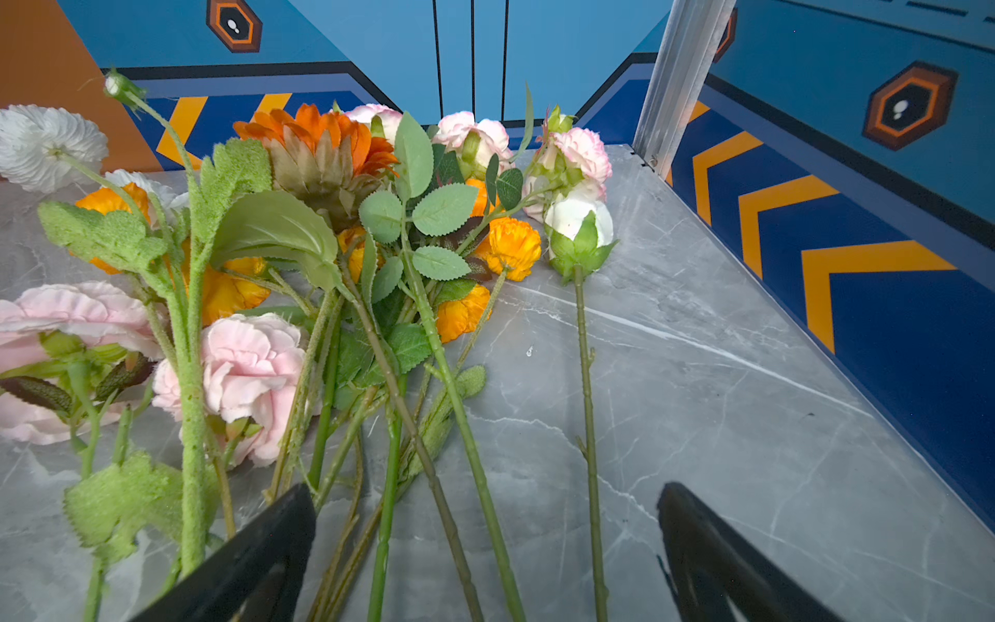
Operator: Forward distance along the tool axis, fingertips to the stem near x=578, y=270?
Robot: 15.2 cm
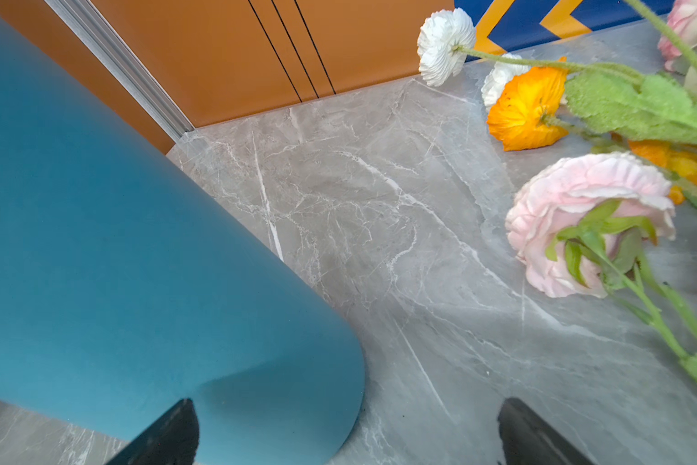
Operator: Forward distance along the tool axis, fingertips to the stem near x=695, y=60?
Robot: 14.2 cm
